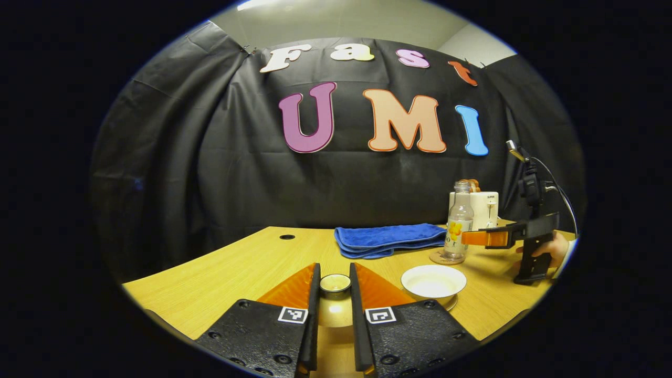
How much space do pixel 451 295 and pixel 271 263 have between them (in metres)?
0.337

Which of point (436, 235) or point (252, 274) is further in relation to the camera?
point (436, 235)

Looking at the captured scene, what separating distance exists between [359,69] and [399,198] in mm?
709

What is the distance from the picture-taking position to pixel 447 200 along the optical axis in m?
0.584

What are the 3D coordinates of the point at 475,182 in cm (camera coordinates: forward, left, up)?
(42.5, -48.1, 3.7)

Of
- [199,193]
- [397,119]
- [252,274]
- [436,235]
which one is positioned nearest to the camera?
[252,274]

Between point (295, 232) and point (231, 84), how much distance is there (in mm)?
830

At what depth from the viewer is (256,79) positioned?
60.9cm

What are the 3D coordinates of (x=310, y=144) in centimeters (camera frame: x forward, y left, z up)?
(60.8, 9.3, 20.5)

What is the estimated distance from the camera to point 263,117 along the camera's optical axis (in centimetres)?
62.3

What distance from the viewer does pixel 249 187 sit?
0.631 m

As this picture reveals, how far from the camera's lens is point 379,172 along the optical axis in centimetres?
61.8

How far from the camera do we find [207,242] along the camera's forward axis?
1.574ft

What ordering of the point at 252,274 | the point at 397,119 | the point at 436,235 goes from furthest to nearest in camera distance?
the point at 397,119
the point at 436,235
the point at 252,274

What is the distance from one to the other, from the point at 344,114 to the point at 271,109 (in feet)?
1.069

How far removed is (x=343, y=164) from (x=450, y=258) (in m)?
0.508

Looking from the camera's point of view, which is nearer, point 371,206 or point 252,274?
point 252,274

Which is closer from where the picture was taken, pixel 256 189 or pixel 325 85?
pixel 325 85

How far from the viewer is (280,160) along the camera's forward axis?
25.46 inches

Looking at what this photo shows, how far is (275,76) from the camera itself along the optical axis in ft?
2.065

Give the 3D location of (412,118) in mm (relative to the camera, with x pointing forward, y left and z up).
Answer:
(578, -320, 343)

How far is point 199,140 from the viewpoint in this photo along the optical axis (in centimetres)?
44.2

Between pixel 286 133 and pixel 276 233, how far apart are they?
452mm
